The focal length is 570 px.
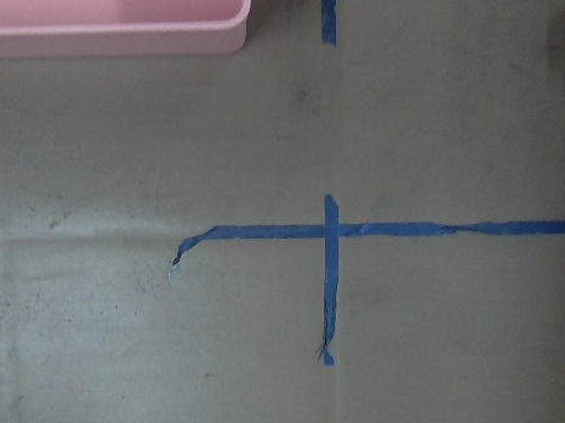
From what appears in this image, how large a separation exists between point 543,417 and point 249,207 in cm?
27.0

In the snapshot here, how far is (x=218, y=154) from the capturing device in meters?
0.418

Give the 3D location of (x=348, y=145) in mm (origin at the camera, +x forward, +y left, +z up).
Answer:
(418, -48, 47)

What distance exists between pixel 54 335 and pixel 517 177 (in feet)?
1.187

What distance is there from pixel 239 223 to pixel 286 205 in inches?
1.44

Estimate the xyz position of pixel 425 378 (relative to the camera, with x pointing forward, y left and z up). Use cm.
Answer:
(42.8, -10.7, -12.5)

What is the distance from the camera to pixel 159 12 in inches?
16.17

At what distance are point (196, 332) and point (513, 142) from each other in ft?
0.882

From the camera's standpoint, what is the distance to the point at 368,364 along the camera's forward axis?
1.403 ft

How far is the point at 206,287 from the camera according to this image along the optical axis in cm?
42.4

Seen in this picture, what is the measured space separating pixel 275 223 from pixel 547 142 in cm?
20.1

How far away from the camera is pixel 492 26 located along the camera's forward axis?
412 mm

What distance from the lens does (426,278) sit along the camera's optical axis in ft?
1.390

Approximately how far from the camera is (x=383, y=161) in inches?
16.47

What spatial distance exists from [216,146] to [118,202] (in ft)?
0.273

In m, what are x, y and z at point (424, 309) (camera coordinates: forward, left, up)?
(0.425, -0.104, -0.072)

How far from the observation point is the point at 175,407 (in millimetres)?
430

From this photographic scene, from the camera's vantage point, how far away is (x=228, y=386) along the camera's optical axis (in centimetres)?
42.9
